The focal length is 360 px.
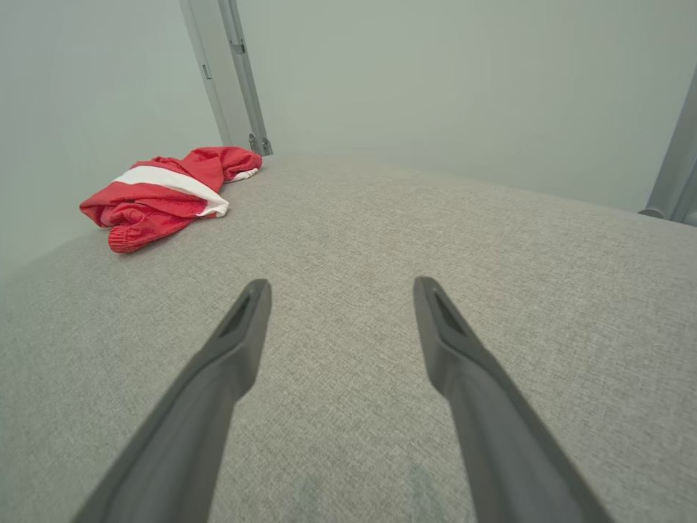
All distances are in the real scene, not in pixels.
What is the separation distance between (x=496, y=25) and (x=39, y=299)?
0.66 m

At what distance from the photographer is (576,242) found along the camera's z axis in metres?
0.26

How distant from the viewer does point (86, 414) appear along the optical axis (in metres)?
0.20

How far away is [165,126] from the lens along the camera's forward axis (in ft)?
2.65

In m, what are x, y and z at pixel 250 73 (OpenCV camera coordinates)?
(-0.254, -0.489, 0.908)

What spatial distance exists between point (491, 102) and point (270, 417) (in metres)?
0.59

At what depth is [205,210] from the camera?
14.65 inches

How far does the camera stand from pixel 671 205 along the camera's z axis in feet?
1.64

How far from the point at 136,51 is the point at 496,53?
0.70 meters

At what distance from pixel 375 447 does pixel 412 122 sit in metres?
0.64

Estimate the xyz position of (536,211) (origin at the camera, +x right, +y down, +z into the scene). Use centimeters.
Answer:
(15.6, -4.2, 30.4)

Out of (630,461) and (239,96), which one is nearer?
(630,461)

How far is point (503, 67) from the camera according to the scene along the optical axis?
54.4 cm

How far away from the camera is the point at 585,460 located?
14.3 cm

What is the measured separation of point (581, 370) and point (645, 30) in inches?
18.88

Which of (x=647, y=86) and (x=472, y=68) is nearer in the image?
(x=647, y=86)

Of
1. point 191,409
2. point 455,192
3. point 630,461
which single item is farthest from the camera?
point 455,192

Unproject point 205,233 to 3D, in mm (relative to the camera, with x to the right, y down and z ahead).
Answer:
(-140, -27, 344)

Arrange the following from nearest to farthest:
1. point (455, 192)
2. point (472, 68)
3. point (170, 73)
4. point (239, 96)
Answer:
point (455, 192), point (472, 68), point (170, 73), point (239, 96)

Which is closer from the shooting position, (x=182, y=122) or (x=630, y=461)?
(x=630, y=461)

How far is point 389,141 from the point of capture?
742 millimetres

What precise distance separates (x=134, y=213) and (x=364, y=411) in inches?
11.31

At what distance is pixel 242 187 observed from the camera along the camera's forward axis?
43.5 centimetres
